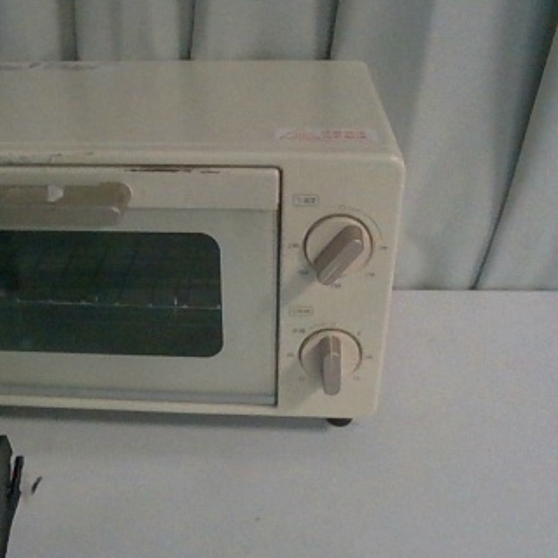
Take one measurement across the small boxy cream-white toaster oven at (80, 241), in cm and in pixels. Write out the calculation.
Actual size ≈ 24.8 cm
Edges: (80, 63), (80, 408)
Apparent size = 408 - 63 = 345 px
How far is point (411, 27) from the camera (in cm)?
49.3
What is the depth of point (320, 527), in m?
0.41
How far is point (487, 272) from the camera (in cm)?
61.7
